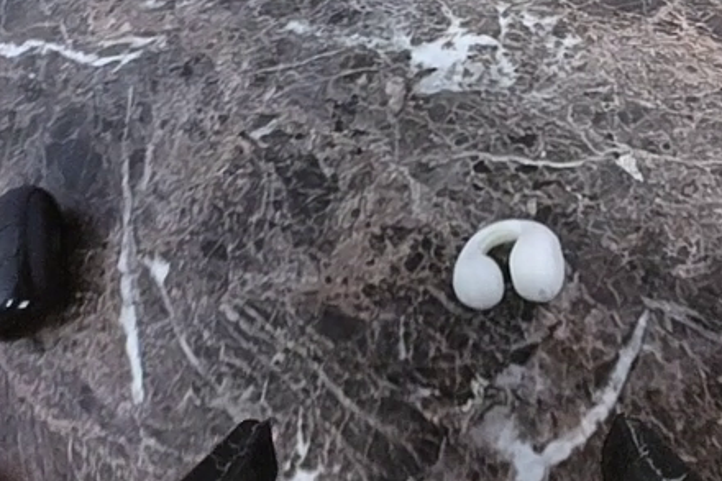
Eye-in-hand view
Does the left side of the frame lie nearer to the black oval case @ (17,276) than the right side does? yes
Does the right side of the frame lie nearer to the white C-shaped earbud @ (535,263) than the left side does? yes
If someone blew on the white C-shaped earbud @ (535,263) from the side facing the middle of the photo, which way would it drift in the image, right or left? right
